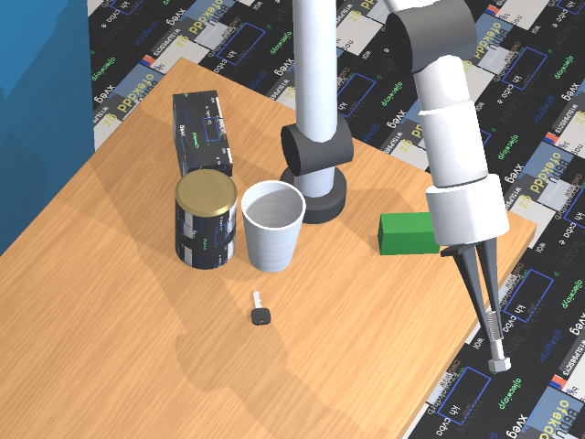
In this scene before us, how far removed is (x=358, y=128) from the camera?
316.2 centimetres

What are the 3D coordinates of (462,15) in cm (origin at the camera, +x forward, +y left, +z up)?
(174.0, -16.5, 19.9)

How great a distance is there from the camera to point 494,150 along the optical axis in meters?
3.145

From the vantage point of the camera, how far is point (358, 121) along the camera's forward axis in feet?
10.410

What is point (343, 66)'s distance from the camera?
325.6cm

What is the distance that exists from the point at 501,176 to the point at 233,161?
924mm

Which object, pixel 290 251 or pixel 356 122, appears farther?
pixel 356 122

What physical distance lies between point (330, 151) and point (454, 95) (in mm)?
420

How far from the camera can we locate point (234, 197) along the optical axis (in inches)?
83.26

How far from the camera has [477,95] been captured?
3.227 metres

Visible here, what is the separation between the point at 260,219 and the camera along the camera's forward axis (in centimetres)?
218.4

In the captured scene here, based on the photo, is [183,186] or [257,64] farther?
[257,64]

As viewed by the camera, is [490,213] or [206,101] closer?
[490,213]

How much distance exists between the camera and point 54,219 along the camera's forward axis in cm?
221.9

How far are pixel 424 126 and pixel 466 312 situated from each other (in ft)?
1.490

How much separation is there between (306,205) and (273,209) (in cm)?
5.1

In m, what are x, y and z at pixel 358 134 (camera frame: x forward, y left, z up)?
(3.152, -0.117, 0.149)
